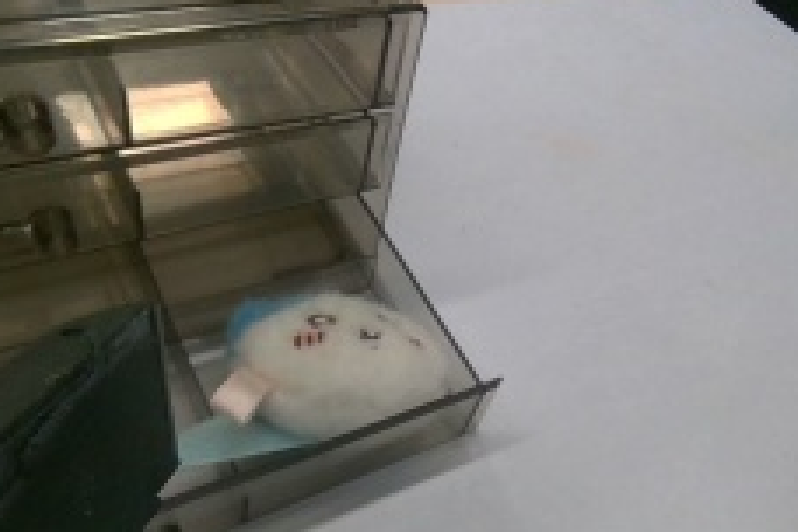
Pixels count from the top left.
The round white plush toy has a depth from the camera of 204 mm.
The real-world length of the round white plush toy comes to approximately 61 mm.
